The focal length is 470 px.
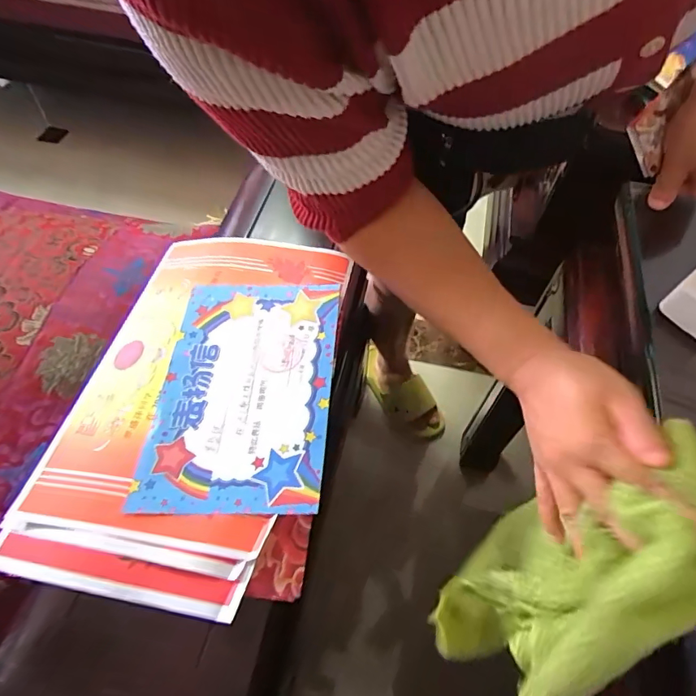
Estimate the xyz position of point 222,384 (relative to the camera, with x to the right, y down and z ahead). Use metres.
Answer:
(-0.103, 0.030, 0.406)

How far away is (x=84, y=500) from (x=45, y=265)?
0.331m

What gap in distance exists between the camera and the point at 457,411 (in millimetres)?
1070

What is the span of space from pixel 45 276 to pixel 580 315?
1.968ft

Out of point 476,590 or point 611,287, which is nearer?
point 476,590

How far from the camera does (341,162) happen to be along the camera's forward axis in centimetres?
29.4

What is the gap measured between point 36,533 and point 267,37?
1.253ft

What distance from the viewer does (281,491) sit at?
1.154ft

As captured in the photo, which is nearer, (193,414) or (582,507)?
(582,507)

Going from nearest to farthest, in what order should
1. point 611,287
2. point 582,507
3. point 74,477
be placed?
point 582,507
point 74,477
point 611,287

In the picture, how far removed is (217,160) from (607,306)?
4.454 feet

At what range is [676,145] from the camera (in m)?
0.373

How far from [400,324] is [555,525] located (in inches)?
23.79

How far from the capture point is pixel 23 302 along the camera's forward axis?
55.3 cm

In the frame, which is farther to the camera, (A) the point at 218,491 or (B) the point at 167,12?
(A) the point at 218,491

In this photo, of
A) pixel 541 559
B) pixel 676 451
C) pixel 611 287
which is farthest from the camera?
pixel 611 287

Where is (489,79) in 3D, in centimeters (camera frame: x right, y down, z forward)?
(7.5, -14.2, 23.5)

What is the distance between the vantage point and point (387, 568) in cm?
163.0

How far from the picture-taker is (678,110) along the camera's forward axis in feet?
1.198

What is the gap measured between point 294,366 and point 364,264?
4.20 inches

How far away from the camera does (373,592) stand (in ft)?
5.233

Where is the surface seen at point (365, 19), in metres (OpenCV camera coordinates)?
(0.008, -0.136, 0.188)

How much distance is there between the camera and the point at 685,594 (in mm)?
214
